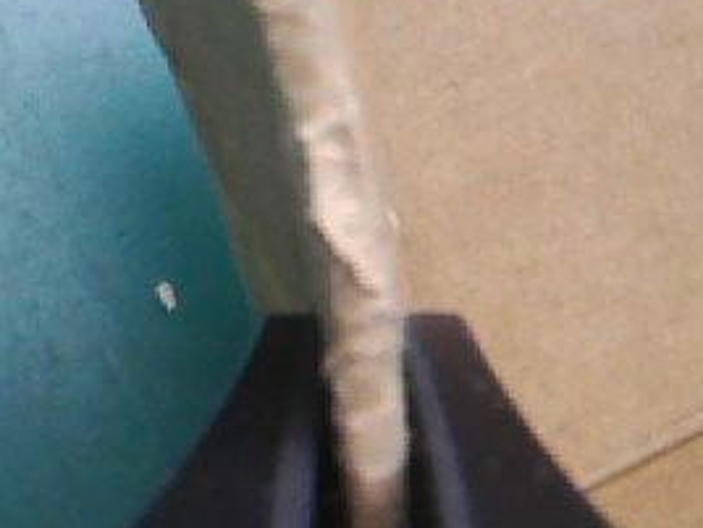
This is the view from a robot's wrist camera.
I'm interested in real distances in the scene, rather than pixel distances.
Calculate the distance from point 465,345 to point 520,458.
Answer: 19 millimetres
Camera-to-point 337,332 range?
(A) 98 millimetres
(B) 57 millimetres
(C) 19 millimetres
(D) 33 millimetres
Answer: (A)
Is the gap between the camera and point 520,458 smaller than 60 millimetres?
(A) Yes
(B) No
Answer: (B)
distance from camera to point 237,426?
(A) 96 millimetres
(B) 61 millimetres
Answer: (A)
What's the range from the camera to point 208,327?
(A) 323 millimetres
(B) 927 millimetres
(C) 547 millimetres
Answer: (A)
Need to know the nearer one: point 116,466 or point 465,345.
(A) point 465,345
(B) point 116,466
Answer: (A)
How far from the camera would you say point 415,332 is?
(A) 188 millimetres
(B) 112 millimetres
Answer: (B)
